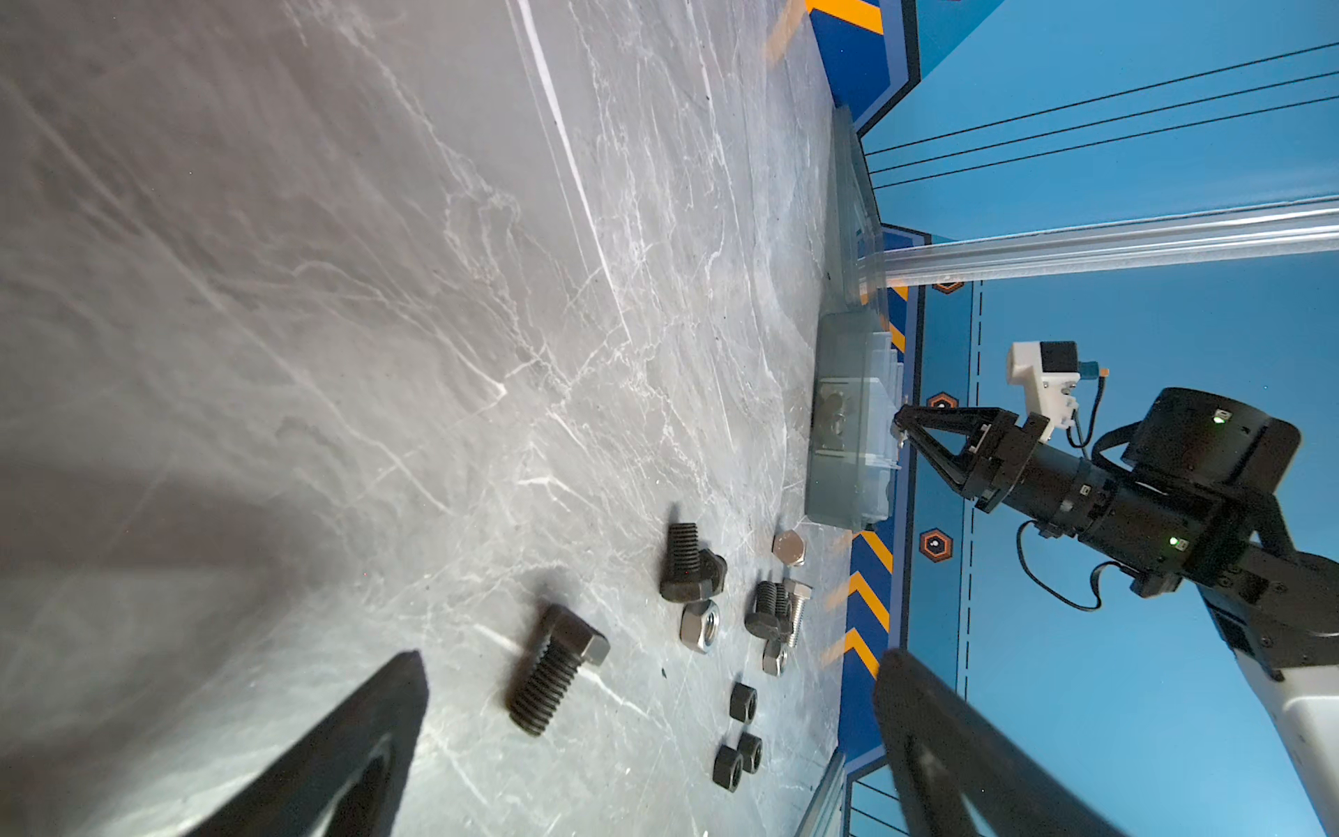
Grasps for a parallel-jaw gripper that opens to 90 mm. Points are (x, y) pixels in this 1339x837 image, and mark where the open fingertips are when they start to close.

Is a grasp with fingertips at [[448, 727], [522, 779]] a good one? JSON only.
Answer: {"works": false, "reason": "misses"}

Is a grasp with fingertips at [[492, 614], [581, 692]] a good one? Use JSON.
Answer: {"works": true}

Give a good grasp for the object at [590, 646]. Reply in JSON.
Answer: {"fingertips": [[490, 621], [583, 689]]}

